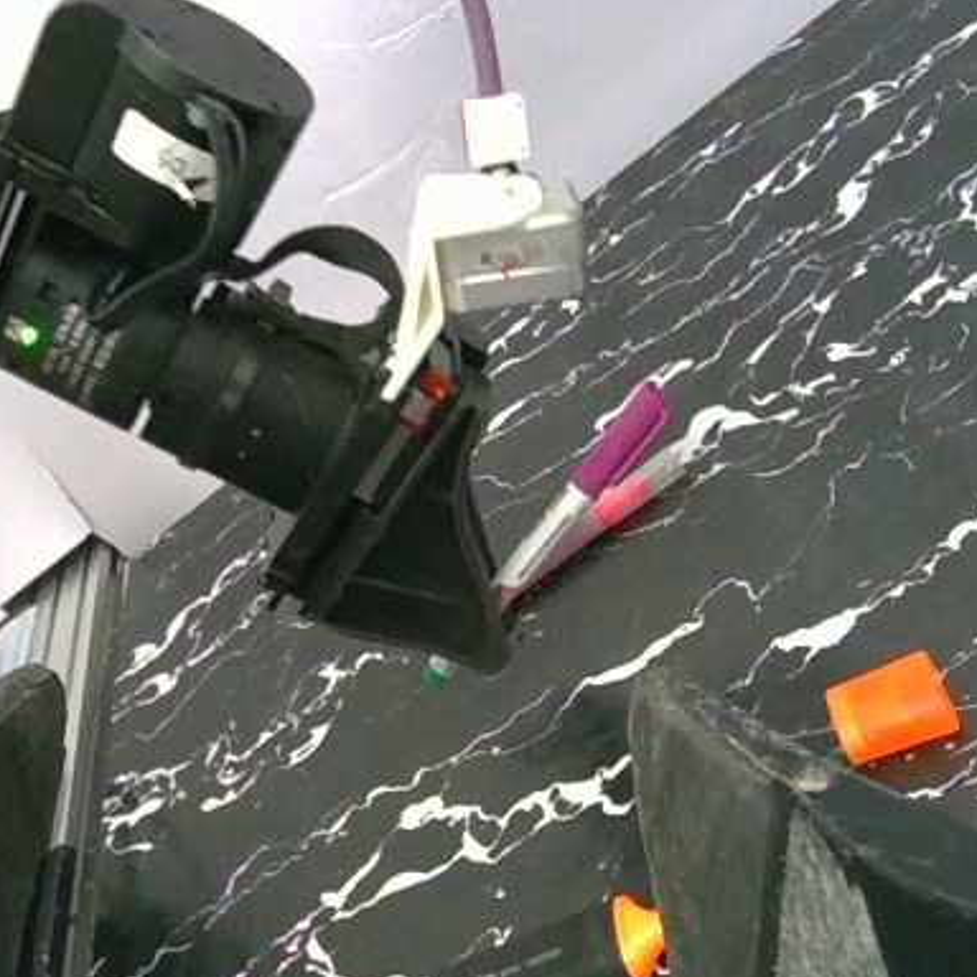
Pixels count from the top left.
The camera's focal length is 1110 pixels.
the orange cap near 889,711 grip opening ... 3.2 cm
